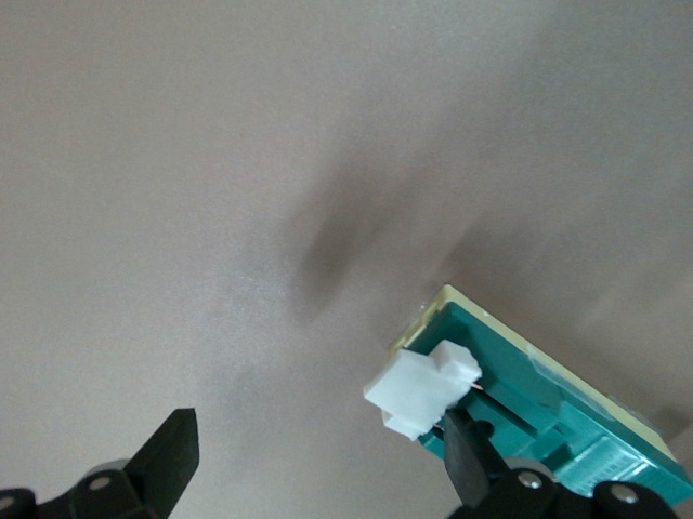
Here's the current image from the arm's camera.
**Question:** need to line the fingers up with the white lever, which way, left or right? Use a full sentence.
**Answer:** From the hand's current position, the white lever is to the right.

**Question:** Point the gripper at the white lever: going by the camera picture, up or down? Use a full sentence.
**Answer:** In this camera frame, the fingers aim at the white lever once they move up.

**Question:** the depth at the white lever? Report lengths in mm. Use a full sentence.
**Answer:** The camera is separated from the white lever by 144 mm.

